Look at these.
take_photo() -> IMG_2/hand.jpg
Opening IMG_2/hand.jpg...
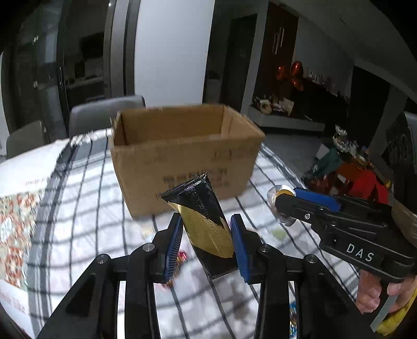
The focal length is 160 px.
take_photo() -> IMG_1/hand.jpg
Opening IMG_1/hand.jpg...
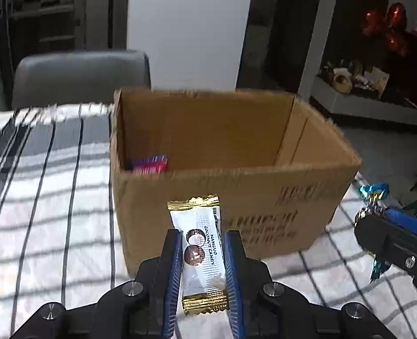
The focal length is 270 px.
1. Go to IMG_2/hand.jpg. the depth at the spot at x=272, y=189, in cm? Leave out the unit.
16.4
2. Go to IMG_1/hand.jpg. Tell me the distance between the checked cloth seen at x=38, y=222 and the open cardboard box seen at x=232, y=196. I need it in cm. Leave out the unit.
26.9
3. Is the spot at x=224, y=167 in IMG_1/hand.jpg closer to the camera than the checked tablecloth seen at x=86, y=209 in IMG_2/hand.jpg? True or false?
false
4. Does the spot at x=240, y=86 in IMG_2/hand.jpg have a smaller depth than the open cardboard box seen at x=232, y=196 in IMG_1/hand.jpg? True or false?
false
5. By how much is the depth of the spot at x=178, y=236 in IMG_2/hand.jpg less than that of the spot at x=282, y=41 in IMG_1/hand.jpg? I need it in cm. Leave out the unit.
287.1
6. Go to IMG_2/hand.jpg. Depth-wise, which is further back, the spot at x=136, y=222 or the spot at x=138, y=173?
spot at x=136, y=222
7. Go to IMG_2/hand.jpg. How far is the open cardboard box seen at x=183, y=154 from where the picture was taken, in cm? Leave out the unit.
20.9
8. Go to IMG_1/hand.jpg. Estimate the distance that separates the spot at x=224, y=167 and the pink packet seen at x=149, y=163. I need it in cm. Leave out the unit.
11.0
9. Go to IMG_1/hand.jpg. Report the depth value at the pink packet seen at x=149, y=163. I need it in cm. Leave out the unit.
35.1
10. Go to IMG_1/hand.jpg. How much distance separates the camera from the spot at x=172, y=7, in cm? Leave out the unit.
112.0
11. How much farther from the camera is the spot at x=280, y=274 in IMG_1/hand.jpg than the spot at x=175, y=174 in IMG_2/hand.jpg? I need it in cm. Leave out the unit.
7.6
